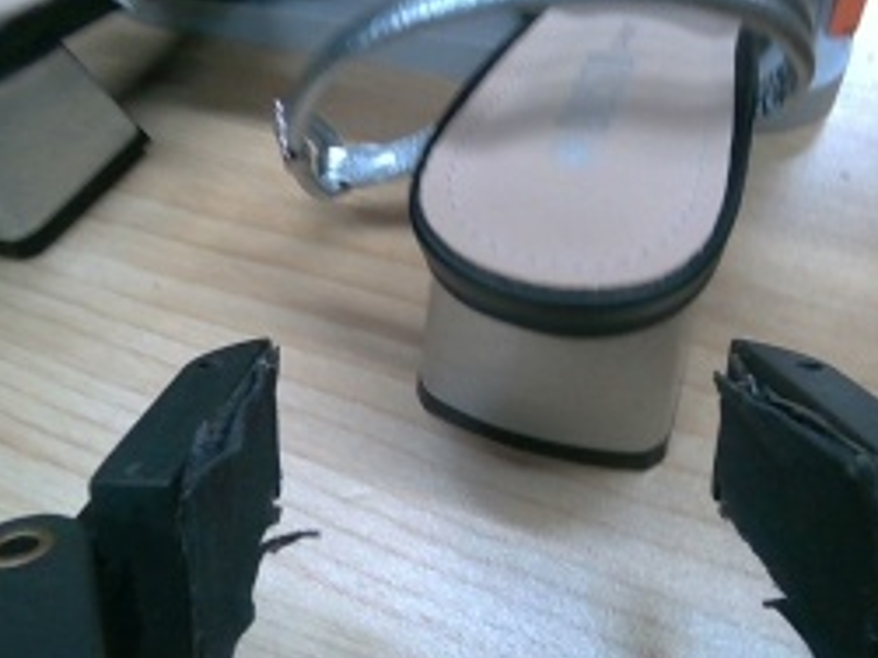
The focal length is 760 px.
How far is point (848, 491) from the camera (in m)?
0.072
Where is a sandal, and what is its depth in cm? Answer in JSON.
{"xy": [578, 162], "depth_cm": 12.5}
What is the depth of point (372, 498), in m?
0.148
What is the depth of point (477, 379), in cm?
14.0
